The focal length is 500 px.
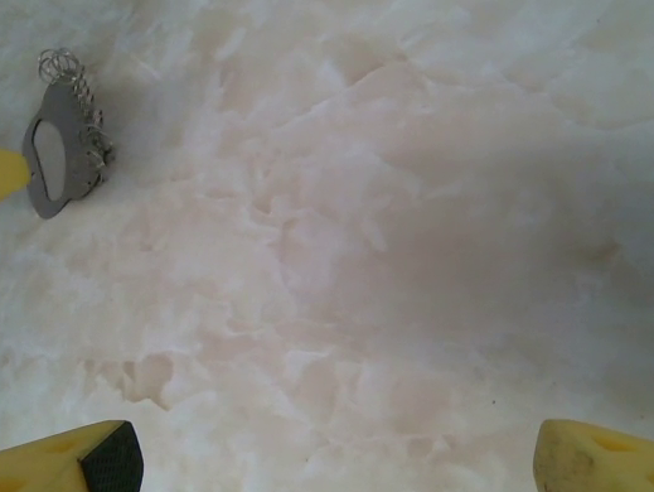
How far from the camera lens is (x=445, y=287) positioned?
0.189m

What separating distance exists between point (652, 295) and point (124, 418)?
0.810ft

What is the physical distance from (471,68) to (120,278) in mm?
226

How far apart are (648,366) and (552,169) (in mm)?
75

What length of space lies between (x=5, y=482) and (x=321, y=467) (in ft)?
0.457

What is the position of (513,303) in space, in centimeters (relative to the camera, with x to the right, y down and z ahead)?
(6.6, 2.0, 17.4)

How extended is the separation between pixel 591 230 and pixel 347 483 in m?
0.128

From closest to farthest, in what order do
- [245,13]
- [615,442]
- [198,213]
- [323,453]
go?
[615,442], [323,453], [198,213], [245,13]

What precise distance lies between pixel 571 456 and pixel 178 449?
200 mm

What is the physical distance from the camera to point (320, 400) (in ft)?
0.663

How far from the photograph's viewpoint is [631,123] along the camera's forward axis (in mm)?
172

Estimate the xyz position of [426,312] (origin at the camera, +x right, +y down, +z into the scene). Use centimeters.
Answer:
(3.8, 2.6, 19.0)

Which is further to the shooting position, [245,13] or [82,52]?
[82,52]

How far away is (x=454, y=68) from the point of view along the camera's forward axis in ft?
0.717

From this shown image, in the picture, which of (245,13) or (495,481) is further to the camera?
(245,13)

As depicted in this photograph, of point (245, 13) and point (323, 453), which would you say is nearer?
point (323, 453)

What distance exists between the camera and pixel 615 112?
0.176m

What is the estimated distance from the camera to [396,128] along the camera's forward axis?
8.86 inches

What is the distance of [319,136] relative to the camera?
248mm

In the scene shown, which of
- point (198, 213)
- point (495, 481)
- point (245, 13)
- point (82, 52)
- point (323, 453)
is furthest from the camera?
point (82, 52)

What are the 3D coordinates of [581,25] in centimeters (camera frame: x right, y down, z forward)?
(10.0, -8.6, 19.3)

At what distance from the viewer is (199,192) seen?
28.3 centimetres

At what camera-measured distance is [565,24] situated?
197 millimetres
